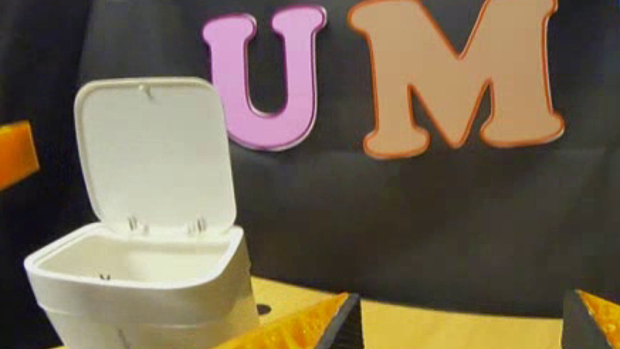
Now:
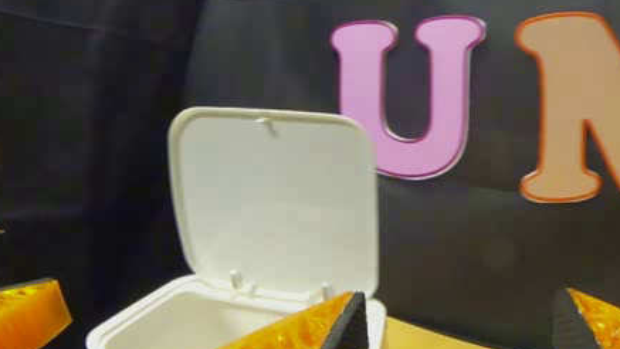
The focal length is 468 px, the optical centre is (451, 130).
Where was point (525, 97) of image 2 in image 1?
[360, 70]
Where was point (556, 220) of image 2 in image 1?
[398, 173]
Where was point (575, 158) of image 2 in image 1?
[405, 118]
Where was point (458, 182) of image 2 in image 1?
[313, 147]
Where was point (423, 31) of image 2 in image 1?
[277, 21]
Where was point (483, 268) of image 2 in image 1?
[341, 222]
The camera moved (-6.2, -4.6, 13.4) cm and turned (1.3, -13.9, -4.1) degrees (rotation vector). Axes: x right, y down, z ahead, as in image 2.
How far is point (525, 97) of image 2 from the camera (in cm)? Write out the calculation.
In image 1: (360, 70)
Lens distortion: too large to triangulate
Depth ≈ 68.4 cm
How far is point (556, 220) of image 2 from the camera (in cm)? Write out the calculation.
In image 1: (398, 173)
Lens distortion: too large to triangulate
Depth ≈ 66.4 cm
